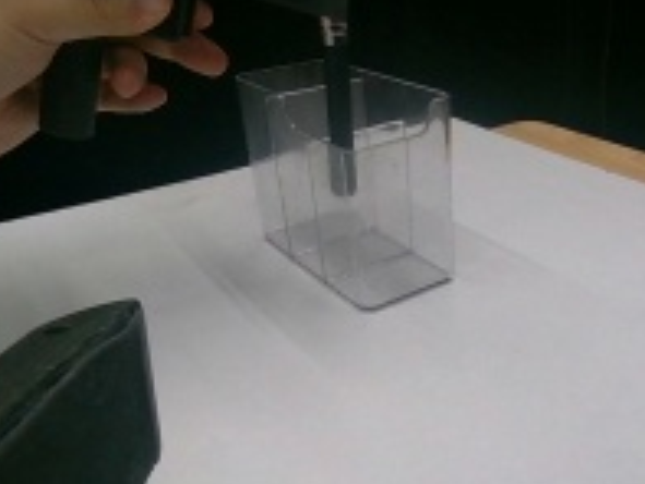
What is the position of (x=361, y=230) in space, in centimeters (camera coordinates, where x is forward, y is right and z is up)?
(34.7, 2.0, 0.5)

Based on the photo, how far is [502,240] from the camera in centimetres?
42.2

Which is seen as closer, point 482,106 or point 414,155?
point 414,155

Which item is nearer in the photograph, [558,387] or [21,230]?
[558,387]

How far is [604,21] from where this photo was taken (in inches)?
56.20

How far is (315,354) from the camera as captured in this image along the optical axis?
0.33 m

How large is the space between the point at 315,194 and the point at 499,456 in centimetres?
16.7

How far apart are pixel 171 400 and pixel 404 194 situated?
0.14 metres

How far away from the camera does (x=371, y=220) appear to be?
34.6cm

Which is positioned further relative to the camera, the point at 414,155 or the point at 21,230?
the point at 21,230

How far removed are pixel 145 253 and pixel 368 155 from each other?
0.19 metres

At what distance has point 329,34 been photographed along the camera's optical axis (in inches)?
13.52

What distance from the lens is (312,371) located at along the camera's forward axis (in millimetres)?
323

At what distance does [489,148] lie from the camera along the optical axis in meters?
0.58

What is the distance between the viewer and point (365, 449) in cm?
27.0

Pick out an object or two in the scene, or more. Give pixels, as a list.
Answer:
- clear box (355, 184)

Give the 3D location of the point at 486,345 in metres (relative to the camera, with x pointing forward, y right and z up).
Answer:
(0.324, 0.077, -0.048)

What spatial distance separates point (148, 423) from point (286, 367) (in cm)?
24.8
